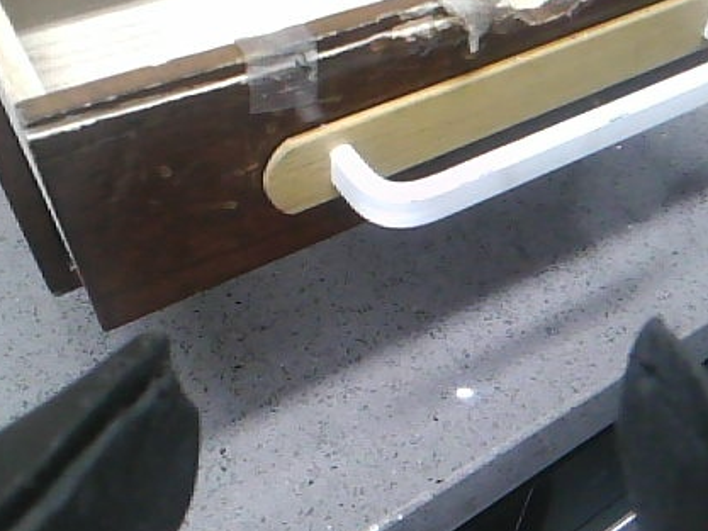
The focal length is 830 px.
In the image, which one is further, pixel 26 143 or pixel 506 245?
pixel 506 245

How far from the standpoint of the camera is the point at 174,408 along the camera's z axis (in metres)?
0.104

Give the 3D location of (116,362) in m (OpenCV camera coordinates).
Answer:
(-0.027, 0.011, 0.099)

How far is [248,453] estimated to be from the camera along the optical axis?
354 mm

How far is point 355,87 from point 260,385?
0.590 ft

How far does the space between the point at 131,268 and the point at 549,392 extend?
199 millimetres

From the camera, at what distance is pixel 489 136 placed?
0.880ft

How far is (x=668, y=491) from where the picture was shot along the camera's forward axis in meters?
0.098

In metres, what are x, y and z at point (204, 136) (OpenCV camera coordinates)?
(-0.040, -0.035, 0.224)

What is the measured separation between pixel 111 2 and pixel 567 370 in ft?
0.835

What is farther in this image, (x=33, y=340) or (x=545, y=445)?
(x=33, y=340)

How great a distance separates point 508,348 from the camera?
0.381 m

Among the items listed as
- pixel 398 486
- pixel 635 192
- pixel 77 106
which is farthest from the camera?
pixel 635 192

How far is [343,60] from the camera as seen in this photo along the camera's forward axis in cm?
22.7

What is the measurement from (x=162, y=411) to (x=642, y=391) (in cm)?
5.8

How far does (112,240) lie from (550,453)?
0.225 m

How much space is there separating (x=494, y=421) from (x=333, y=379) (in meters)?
0.073

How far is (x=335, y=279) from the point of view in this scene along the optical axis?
415mm

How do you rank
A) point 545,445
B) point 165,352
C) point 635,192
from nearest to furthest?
point 165,352 < point 545,445 < point 635,192

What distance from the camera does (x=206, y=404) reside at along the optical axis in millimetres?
371

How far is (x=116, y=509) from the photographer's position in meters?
0.092

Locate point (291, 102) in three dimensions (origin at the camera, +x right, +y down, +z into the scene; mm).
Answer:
(-17, -45, 229)
